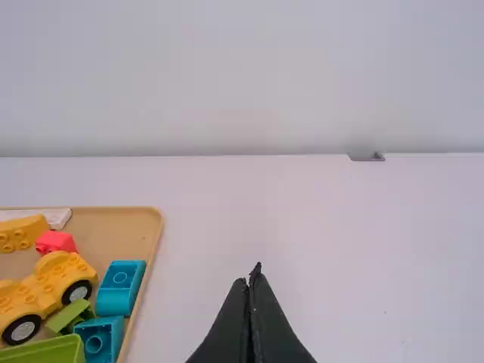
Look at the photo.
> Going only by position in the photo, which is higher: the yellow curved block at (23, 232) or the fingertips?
the yellow curved block at (23, 232)
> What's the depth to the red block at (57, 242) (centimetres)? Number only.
32.4
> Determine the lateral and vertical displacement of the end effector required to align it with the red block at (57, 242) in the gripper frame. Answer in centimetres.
left by 21.3, then down by 12.8
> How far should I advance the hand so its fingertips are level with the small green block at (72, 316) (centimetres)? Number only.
10.6
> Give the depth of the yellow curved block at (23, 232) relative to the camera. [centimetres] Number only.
34.5
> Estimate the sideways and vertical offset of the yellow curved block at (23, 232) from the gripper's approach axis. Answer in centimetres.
left by 26.7, then down by 13.0
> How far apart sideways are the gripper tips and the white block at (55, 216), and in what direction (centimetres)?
left by 25.8
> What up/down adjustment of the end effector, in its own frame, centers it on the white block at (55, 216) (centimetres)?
down by 13.8
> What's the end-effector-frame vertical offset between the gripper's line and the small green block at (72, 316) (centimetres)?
down by 14.0
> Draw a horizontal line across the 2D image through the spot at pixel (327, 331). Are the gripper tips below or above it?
above
